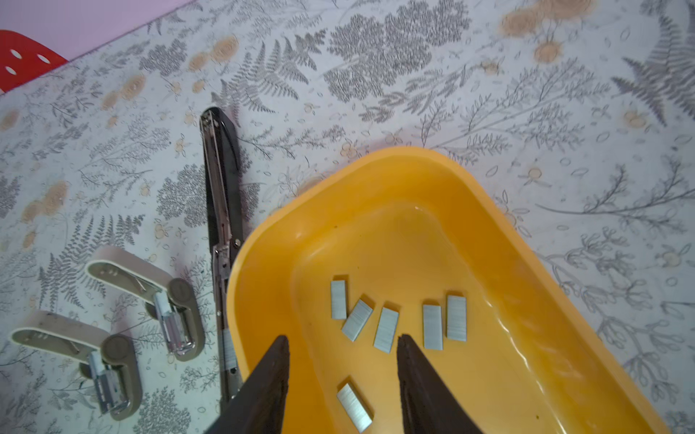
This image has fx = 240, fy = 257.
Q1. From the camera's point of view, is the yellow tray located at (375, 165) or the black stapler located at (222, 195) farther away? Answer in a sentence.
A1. For the black stapler located at (222, 195) versus the yellow tray located at (375, 165), the deeper object is the black stapler.

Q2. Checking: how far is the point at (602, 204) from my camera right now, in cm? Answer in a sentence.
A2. The distance from the camera to the point at (602, 204) is 17.2 centimeters.

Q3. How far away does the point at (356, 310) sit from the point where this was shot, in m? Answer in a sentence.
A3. From the lens, the point at (356, 310) is about 0.185 meters away.

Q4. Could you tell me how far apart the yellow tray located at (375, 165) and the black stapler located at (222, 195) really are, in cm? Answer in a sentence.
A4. Measured point to point, the yellow tray located at (375, 165) and the black stapler located at (222, 195) are 14.8 centimeters apart.

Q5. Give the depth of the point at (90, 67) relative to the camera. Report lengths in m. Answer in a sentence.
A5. From the lens, the point at (90, 67) is about 0.381 meters away.

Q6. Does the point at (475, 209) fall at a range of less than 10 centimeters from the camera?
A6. No.

